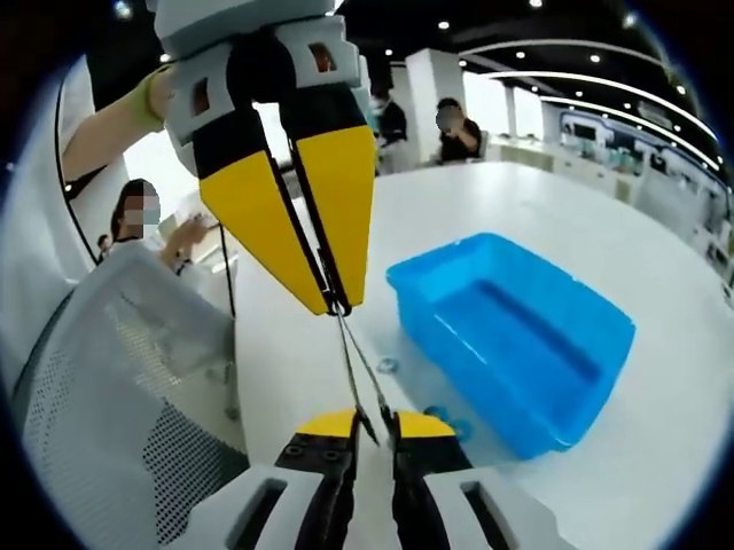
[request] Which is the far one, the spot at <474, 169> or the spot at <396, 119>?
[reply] spot at <396, 119>
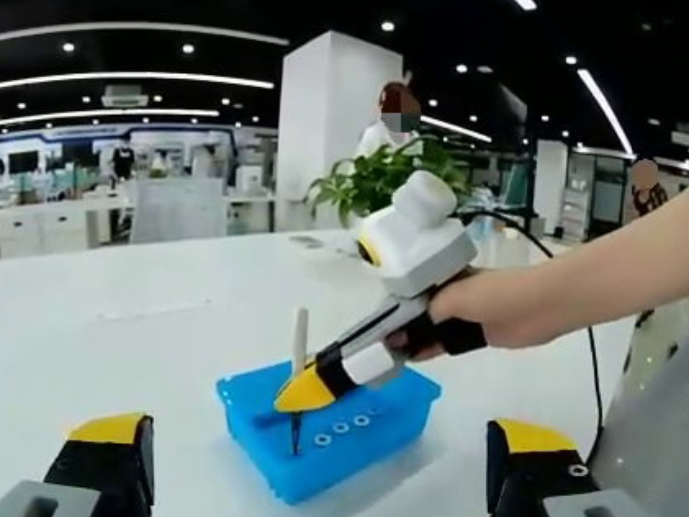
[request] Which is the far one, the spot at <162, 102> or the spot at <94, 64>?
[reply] spot at <162, 102>
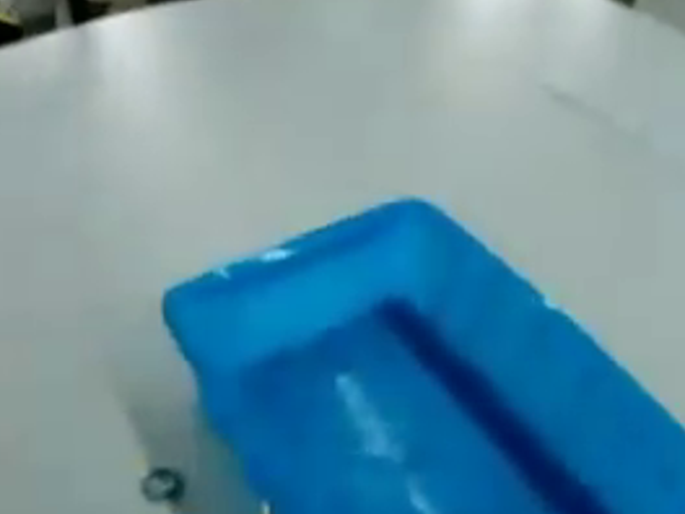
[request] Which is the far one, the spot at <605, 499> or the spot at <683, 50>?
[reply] spot at <683, 50>
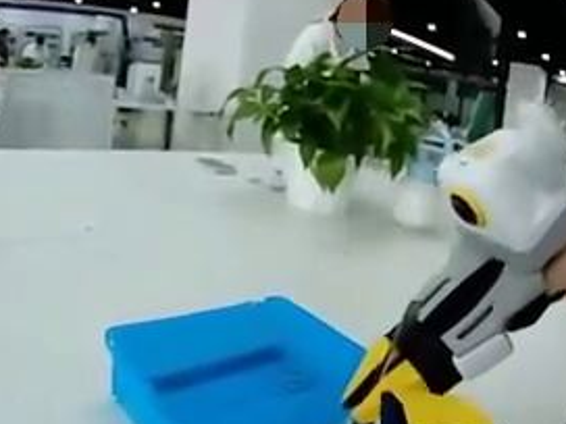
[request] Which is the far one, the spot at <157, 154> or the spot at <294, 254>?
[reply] spot at <157, 154>
